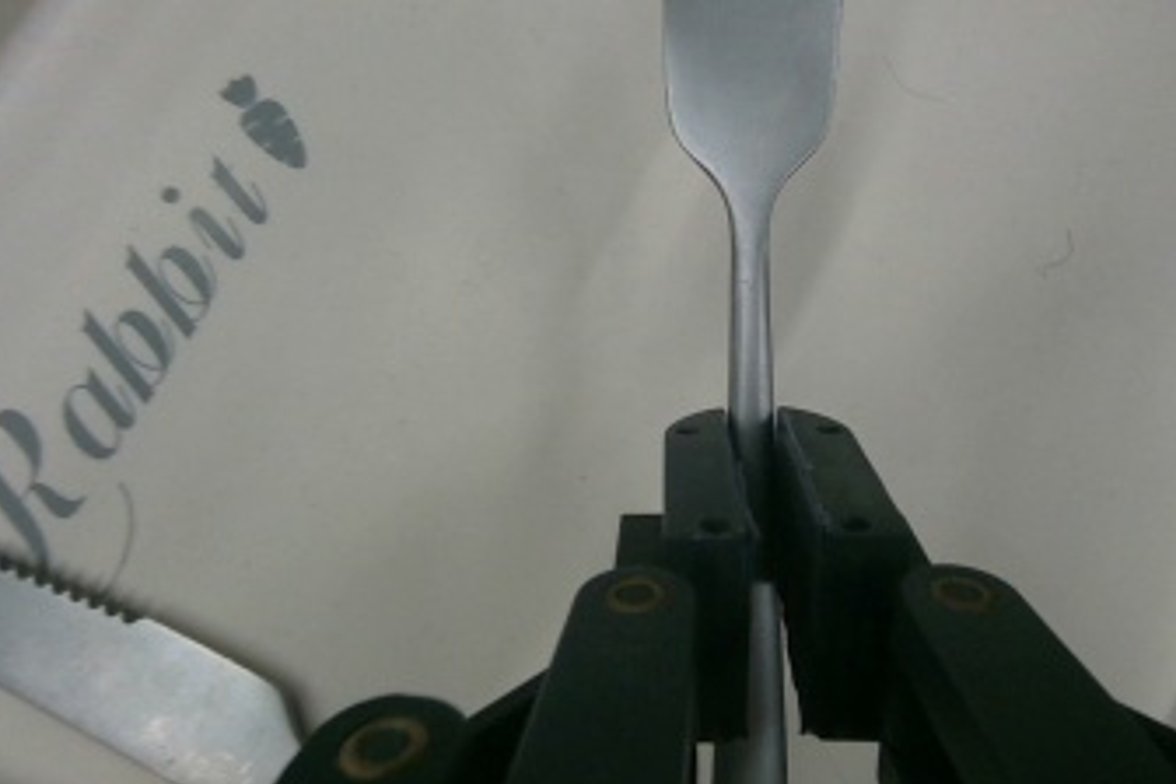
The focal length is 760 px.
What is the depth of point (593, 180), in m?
0.15
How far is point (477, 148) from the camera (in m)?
0.14
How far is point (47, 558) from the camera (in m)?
0.13
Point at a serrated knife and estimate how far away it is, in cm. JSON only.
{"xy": [106, 659], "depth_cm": 12.7}
